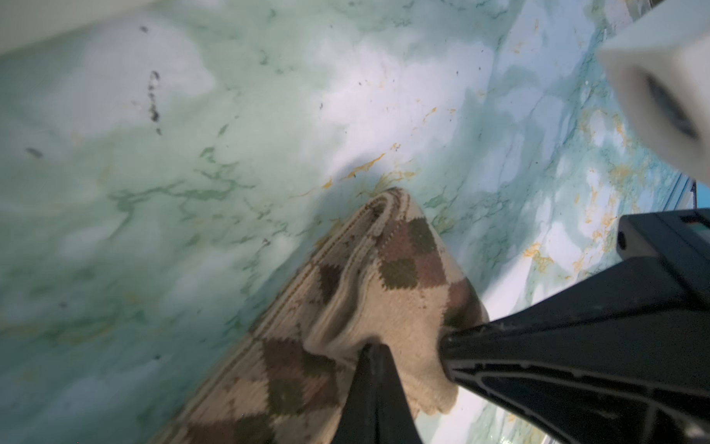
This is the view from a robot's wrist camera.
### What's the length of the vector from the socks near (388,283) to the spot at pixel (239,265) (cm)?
about 4.8 cm

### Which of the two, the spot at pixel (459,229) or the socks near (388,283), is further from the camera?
the spot at pixel (459,229)

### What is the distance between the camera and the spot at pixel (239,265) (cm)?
about 8.5 cm

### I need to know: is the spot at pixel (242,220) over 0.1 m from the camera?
no

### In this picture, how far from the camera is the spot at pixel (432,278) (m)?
about 0.096 m

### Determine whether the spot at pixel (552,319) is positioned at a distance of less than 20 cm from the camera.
yes

